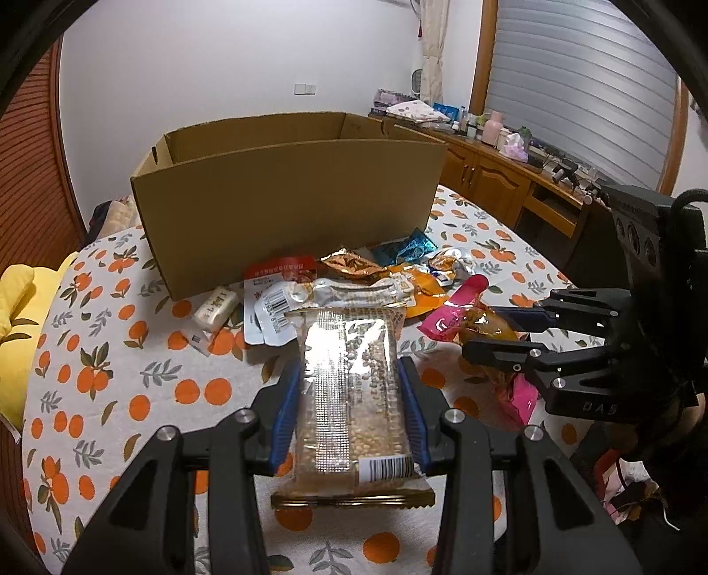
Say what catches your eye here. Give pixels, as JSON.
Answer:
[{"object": "tabletop", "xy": [110, 353]}, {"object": "clear grain bar", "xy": [352, 389]}]

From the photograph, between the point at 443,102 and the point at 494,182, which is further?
the point at 443,102

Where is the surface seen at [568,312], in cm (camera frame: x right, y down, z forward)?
(15.9, 1.4, 15.3)

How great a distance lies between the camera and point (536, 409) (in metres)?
0.169

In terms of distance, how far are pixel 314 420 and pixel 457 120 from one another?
83.73 inches

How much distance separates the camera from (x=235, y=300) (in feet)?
0.694

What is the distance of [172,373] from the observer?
16.4 centimetres

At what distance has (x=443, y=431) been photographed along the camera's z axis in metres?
0.074

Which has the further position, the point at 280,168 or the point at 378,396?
the point at 280,168

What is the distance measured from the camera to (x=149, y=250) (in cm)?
26.9

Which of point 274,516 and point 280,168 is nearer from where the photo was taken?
point 274,516

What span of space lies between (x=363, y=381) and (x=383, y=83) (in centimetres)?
253.1

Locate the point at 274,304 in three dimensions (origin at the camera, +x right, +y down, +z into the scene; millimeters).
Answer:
(-59, 8, 200)

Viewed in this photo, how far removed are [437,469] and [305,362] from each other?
0.068 meters

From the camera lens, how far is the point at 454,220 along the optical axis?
0.386m

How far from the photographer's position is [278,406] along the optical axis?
0.275 feet

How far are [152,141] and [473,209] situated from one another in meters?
2.052

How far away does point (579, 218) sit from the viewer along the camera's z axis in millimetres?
635
